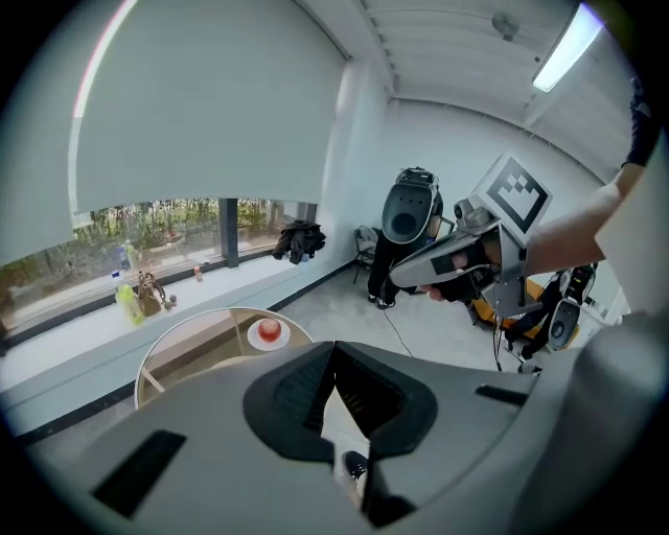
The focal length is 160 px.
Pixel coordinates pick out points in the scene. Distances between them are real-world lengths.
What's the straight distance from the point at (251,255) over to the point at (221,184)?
643 mm

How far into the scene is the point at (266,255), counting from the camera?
1405 mm

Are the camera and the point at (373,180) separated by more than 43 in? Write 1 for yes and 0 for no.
1

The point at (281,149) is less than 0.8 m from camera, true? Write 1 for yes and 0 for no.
0

